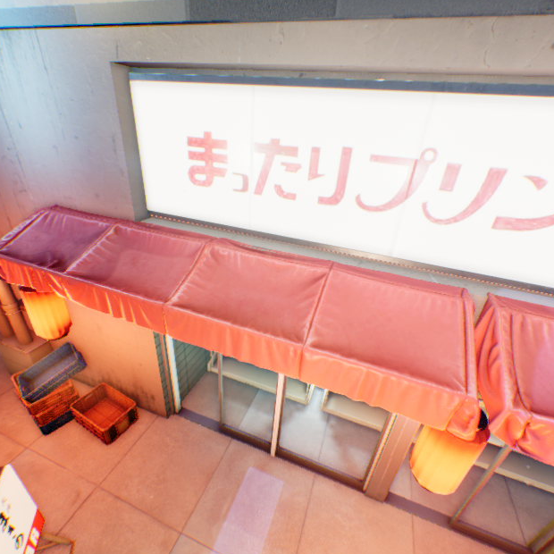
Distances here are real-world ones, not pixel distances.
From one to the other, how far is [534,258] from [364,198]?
1.54m

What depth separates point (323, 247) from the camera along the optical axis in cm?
311

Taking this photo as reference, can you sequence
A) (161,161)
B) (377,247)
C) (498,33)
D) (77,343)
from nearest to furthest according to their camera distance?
(498,33)
(377,247)
(161,161)
(77,343)

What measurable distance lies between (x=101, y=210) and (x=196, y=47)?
2278mm

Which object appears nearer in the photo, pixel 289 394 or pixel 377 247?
pixel 377 247

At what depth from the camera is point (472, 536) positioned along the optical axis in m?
4.03

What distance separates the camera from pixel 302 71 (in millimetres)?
2548

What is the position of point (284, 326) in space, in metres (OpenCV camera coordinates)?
(0.07, 0.43, 2.46)

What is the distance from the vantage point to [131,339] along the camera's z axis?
466 centimetres

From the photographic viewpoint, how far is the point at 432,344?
7.38 feet

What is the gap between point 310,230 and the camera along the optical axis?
3.08m

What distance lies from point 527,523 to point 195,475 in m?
5.08

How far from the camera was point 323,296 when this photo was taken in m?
2.54

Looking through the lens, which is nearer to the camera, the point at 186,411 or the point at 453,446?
the point at 453,446

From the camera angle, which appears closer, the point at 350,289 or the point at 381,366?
the point at 381,366

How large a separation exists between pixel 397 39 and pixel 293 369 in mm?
2554

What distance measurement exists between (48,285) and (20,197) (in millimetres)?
2036

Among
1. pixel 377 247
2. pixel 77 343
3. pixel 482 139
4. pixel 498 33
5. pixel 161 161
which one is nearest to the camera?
pixel 498 33

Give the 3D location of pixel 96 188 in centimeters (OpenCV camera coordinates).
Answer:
(-225, -110, 359)

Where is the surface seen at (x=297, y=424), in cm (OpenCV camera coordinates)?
(38, 281, 539)

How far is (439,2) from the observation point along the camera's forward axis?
190 cm

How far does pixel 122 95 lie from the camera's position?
3052 millimetres

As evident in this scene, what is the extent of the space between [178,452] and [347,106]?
5481 mm
